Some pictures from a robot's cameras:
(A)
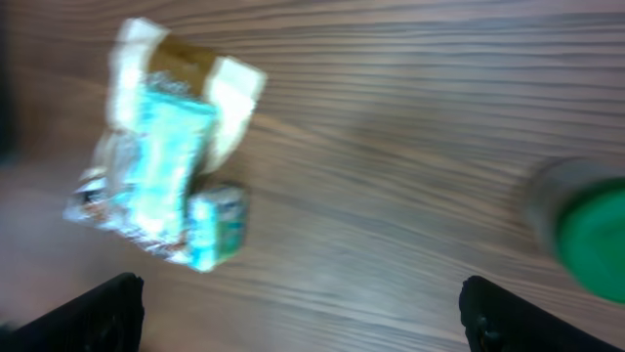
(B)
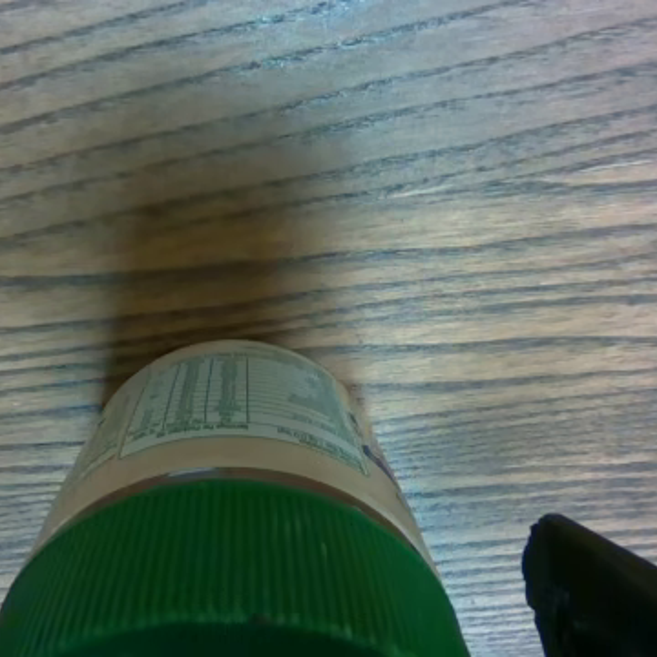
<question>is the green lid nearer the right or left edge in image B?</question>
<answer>Left</answer>
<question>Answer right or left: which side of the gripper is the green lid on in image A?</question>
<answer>Right</answer>
